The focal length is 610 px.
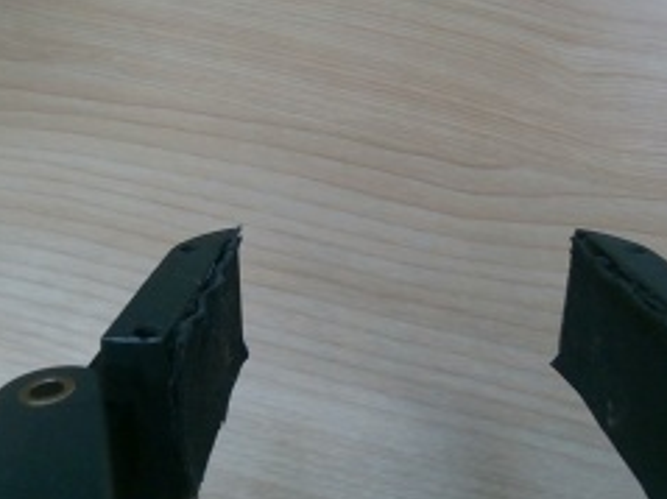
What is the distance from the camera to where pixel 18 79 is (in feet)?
0.654

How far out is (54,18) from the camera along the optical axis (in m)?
0.217

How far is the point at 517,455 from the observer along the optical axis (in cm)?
13.0

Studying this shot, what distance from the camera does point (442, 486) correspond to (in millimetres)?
127

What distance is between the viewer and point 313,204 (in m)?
0.168

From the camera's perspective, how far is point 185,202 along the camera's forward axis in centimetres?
17.0

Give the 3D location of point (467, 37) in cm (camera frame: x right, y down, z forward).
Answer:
(4.6, -7.3, 20.6)

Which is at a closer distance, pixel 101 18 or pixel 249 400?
pixel 249 400

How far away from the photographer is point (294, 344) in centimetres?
14.5

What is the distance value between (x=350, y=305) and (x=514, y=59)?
4.21 inches

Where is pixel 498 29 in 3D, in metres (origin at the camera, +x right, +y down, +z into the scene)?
(0.058, -0.077, 0.208)

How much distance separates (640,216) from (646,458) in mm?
102

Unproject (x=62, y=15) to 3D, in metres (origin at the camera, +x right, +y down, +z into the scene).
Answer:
(-0.097, -0.084, 0.217)

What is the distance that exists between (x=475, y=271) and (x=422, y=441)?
0.151ft

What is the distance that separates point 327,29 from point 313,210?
0.079 m

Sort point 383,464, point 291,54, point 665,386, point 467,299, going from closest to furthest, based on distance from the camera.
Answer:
point 665,386
point 383,464
point 467,299
point 291,54

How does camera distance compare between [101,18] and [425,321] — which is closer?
[425,321]

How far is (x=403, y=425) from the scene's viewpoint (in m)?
0.134

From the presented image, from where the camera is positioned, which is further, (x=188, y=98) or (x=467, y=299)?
(x=188, y=98)

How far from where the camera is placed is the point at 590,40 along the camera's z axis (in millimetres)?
204

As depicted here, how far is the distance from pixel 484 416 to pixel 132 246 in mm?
98

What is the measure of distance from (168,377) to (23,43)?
0.609ft

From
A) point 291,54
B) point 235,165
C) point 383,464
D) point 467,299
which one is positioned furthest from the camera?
point 291,54
